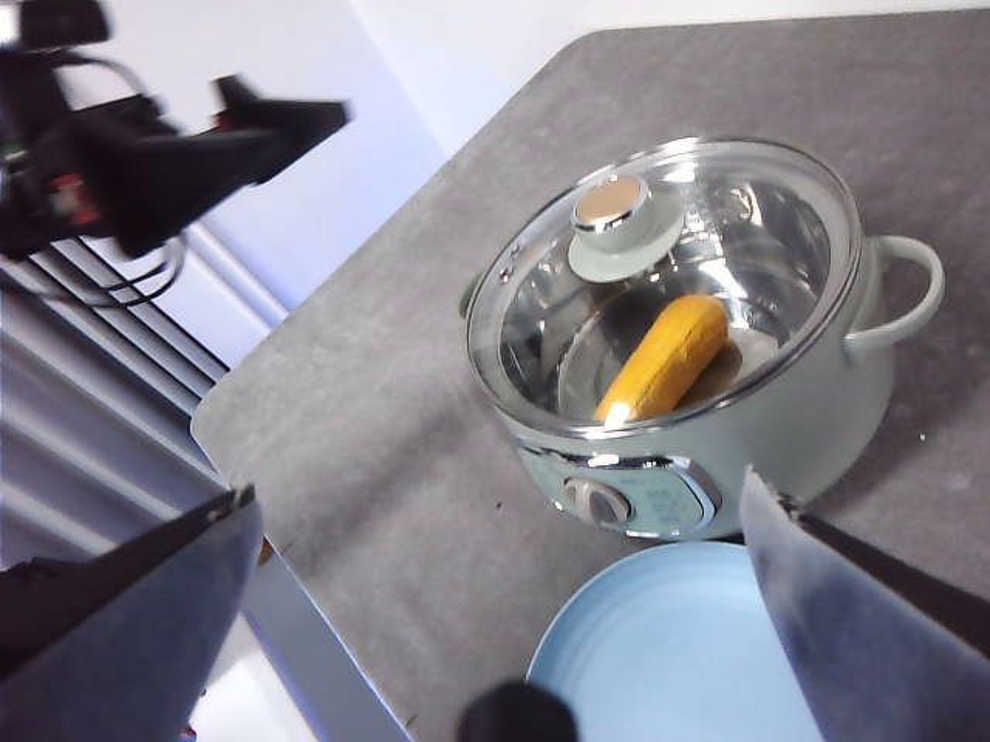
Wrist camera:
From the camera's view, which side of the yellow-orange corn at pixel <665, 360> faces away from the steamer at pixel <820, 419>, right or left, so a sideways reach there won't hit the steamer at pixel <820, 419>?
left
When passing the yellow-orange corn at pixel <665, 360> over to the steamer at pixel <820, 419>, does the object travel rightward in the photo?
yes
